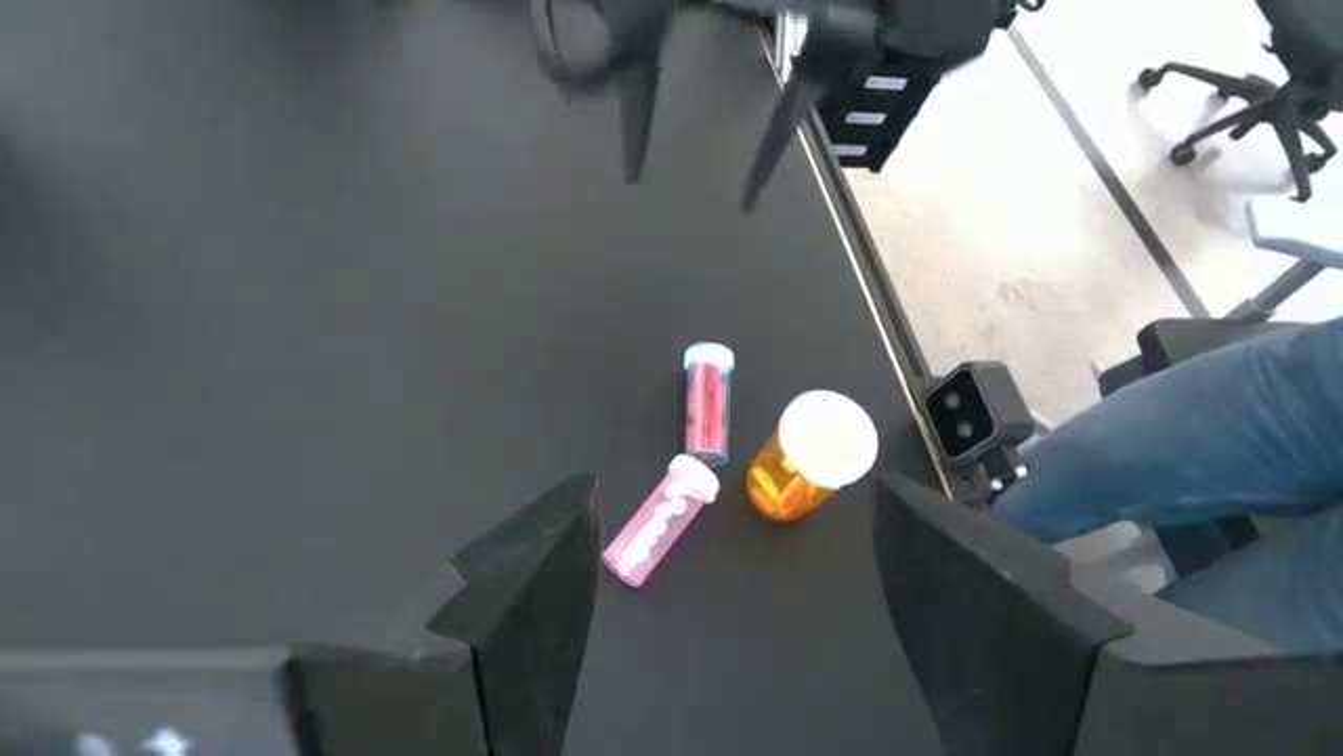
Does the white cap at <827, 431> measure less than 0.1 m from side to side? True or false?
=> True
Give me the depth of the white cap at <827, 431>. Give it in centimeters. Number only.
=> 30.6
